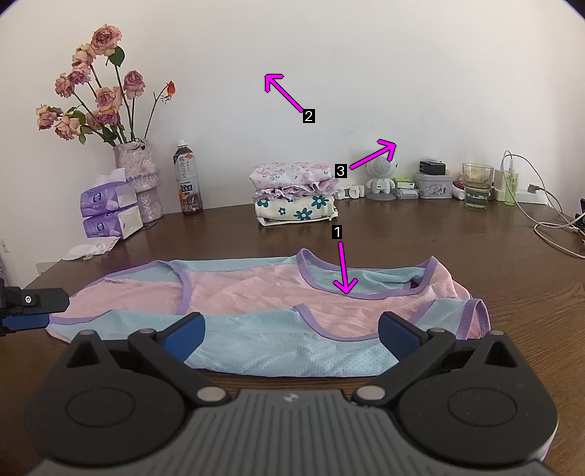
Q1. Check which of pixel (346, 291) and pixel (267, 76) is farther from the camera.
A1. Pixel (267, 76).

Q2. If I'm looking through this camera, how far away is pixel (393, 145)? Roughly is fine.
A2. 69 centimetres.

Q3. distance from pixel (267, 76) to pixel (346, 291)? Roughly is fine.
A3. 63 centimetres.

